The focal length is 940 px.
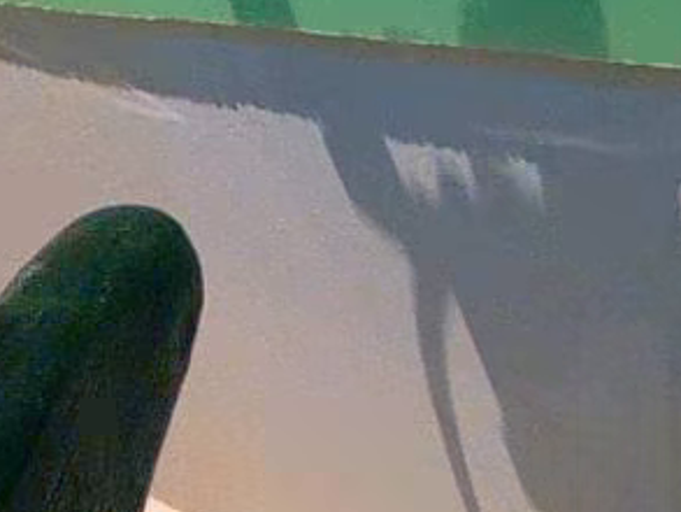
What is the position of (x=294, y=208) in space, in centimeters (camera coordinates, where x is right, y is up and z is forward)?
(-1.6, 1.7, 33.6)

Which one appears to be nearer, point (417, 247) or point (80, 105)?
point (417, 247)

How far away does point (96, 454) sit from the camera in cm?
7.6

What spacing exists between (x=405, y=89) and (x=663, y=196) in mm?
74

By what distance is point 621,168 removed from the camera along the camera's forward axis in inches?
9.04

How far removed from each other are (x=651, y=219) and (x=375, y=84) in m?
0.084

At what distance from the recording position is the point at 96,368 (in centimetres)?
7.7

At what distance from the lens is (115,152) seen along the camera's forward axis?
0.380m

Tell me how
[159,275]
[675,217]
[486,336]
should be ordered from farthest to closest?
1. [486,336]
2. [675,217]
3. [159,275]

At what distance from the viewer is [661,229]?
0.783ft

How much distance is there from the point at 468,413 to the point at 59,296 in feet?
1.040

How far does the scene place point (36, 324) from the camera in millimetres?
77

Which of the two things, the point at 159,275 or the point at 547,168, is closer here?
the point at 159,275

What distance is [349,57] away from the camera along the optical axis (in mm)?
256

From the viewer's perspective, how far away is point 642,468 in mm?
339

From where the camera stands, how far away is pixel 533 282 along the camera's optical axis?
0.290 m

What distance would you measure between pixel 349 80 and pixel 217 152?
0.283ft

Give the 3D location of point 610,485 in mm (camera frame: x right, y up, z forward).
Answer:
(105, -89, 362)

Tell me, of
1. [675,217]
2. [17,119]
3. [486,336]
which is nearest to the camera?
[675,217]

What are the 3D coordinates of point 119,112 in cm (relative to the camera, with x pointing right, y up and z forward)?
(-8.2, 5.3, 35.3)

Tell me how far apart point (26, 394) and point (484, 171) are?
0.205 meters

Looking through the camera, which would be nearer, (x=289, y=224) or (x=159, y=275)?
(x=159, y=275)
